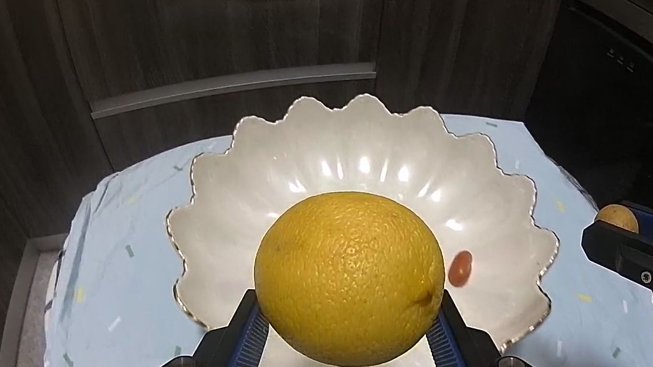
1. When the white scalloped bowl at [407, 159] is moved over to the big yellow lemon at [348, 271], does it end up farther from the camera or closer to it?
closer
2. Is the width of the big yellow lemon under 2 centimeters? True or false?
false
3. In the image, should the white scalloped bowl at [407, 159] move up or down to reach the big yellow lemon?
down
